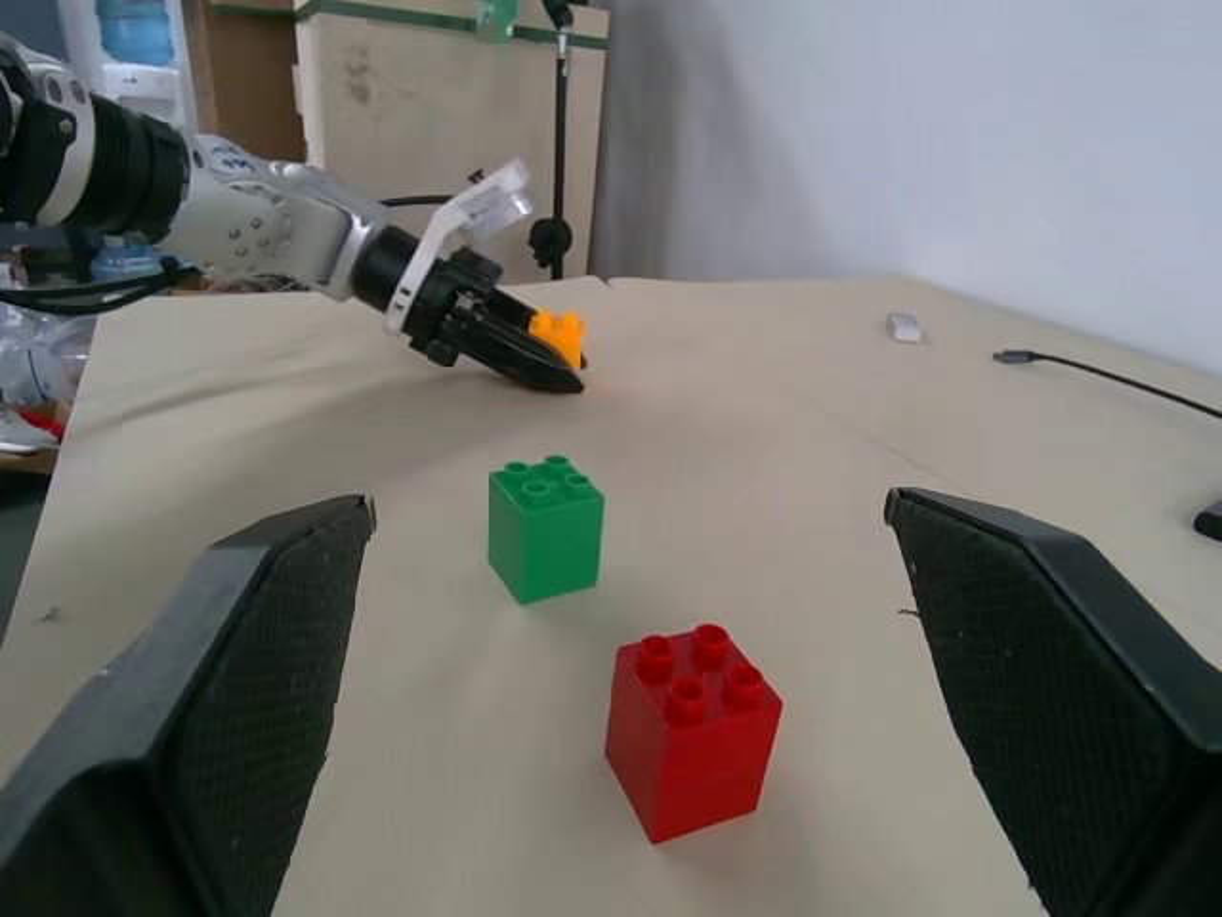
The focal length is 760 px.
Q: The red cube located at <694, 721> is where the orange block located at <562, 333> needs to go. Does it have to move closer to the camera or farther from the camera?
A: closer
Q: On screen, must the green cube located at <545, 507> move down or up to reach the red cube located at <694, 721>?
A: down
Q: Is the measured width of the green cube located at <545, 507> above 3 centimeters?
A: Yes.
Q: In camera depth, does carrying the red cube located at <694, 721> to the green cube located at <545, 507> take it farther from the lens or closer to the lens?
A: farther
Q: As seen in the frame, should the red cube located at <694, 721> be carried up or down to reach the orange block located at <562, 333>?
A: up
